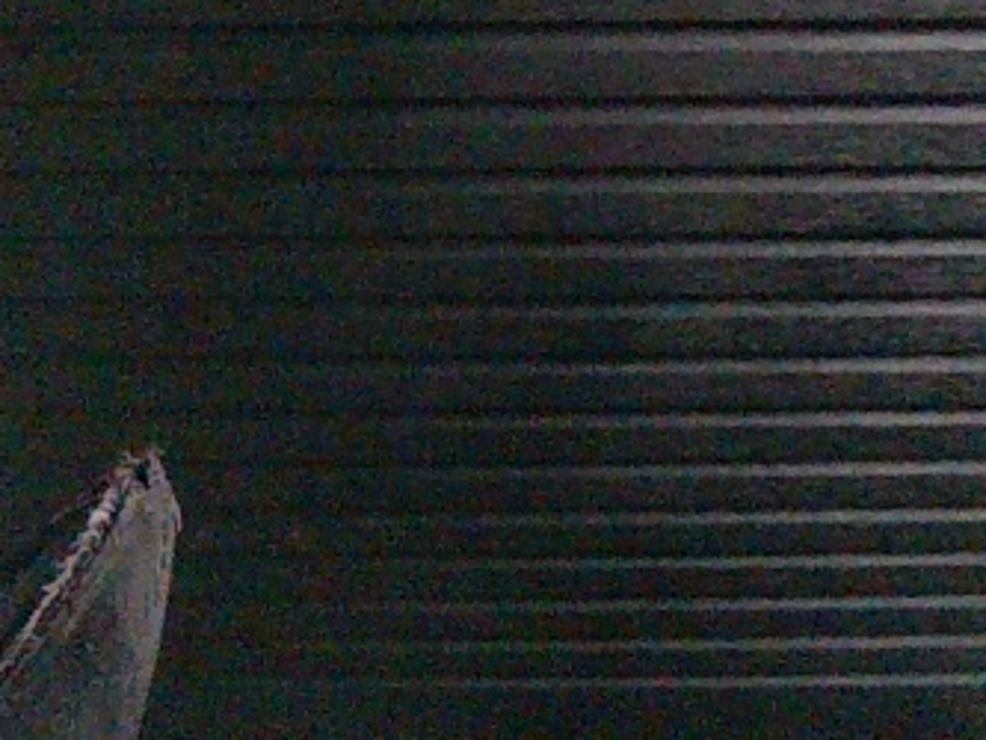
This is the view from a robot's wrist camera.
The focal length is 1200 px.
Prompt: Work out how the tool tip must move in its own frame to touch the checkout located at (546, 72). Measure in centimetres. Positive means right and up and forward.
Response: [-0.8, -6.3, 22.8]

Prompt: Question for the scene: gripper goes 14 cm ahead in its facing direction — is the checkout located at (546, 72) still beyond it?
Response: Yes

